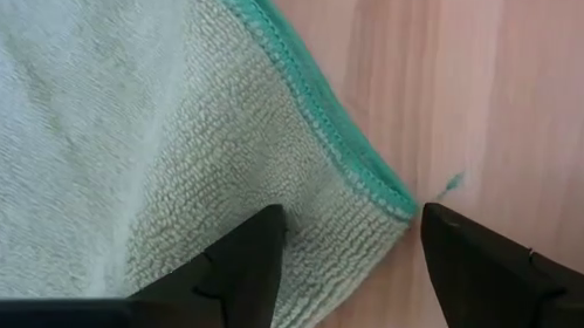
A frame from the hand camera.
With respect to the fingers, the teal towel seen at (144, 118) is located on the left.
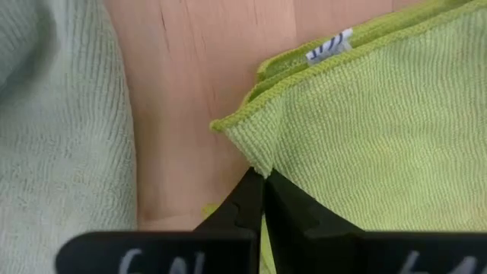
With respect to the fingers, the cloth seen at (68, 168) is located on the left.
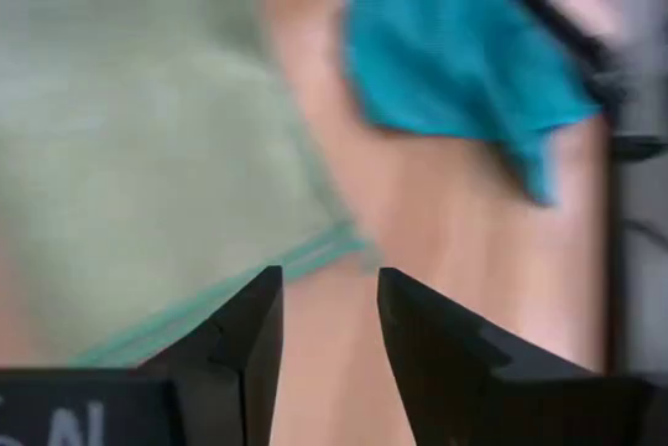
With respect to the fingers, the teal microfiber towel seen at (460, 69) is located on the right.
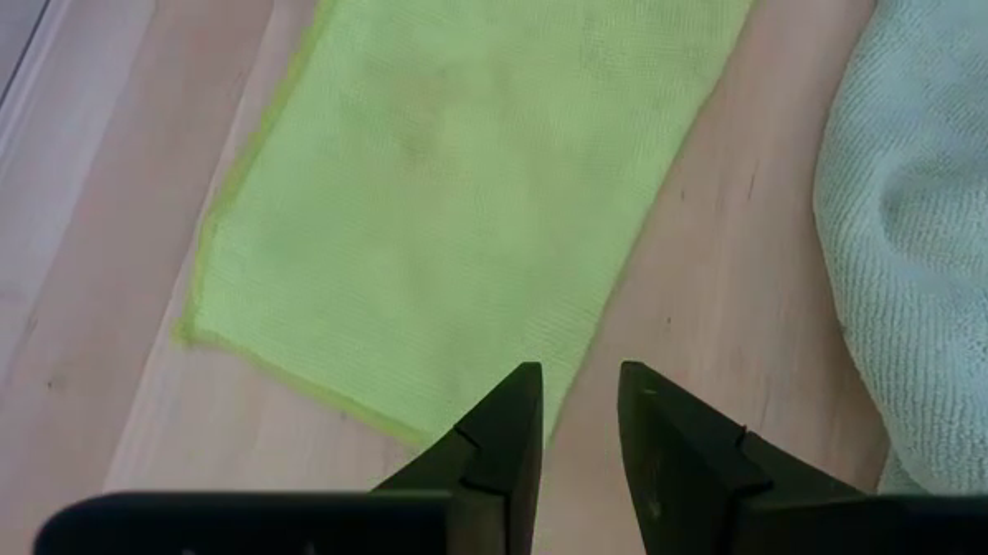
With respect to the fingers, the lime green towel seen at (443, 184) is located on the left.
